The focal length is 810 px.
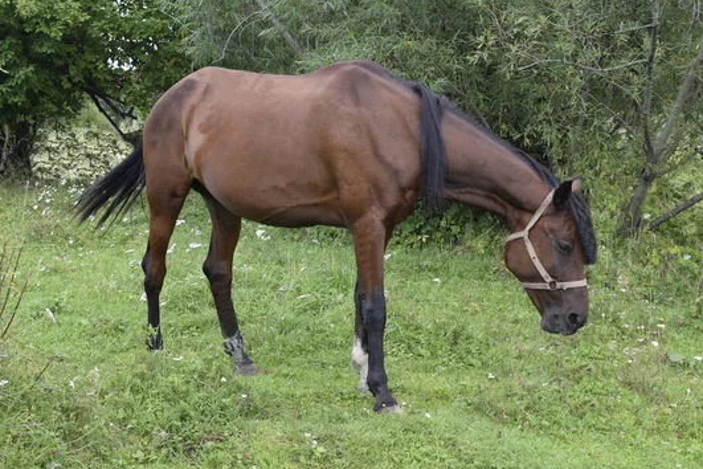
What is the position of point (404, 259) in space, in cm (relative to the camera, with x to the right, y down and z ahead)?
(57, 26, 870)

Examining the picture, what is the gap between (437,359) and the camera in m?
6.13

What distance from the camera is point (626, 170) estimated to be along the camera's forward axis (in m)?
8.42

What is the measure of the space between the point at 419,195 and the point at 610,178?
3.97 meters

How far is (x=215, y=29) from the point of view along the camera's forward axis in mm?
10773

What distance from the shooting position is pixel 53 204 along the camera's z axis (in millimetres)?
11647

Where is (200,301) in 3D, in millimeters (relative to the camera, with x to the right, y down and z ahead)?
(-1336, 592, 7209)

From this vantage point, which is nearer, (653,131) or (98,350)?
(98,350)

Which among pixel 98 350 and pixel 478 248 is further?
pixel 478 248

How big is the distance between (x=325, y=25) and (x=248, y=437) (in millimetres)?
5960

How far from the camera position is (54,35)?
11990mm

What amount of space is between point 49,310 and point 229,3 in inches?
197

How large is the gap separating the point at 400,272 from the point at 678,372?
3186mm

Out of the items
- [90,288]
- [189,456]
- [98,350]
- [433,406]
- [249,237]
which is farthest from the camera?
[249,237]

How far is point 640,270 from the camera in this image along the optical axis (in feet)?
25.9

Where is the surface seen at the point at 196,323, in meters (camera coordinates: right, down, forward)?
(-1.28, 0.74, 6.75)

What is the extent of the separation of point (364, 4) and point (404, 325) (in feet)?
12.7

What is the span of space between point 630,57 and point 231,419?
5384mm

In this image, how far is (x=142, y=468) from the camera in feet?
13.5

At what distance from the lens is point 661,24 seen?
817 cm

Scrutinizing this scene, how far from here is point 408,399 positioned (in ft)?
17.4

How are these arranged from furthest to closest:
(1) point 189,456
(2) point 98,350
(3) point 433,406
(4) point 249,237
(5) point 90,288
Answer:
(4) point 249,237 > (5) point 90,288 > (2) point 98,350 > (3) point 433,406 > (1) point 189,456

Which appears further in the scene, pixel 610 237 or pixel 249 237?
pixel 249 237
